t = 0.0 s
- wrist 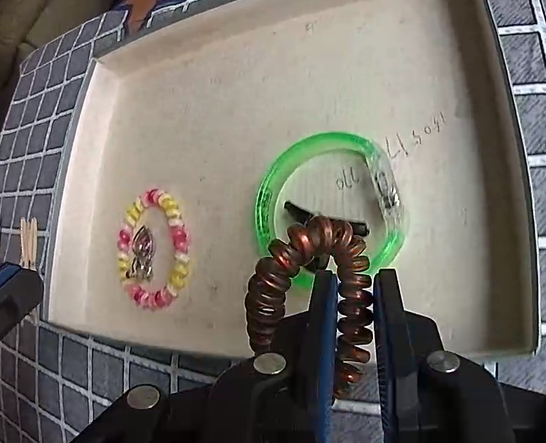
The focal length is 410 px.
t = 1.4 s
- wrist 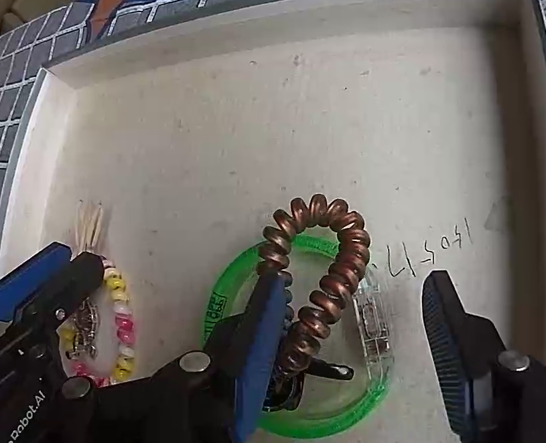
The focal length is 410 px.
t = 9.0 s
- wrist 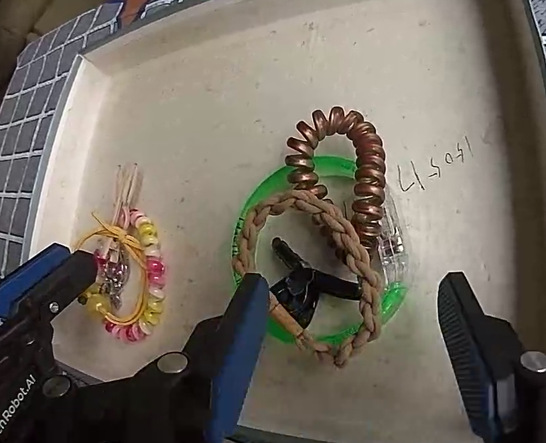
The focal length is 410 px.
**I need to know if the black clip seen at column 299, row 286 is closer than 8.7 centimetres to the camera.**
Nope.

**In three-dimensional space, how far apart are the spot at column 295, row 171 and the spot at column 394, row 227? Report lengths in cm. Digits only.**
4.4

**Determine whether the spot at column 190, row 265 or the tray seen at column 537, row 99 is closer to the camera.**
tray seen at column 537, row 99

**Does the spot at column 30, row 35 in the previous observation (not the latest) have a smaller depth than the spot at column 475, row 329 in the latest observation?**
Nope.

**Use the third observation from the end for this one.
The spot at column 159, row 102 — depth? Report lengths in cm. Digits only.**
29.0

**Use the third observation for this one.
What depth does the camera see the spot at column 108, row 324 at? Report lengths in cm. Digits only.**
21.8

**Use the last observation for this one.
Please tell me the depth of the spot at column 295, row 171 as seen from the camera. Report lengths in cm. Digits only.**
15.9

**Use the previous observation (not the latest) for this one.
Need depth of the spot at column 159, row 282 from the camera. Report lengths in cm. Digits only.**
19.2

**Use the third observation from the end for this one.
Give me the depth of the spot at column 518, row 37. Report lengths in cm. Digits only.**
17.7

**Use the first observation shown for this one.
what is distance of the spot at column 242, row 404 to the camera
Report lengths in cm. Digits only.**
6.7

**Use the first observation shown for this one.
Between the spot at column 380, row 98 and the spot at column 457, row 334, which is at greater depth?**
spot at column 380, row 98

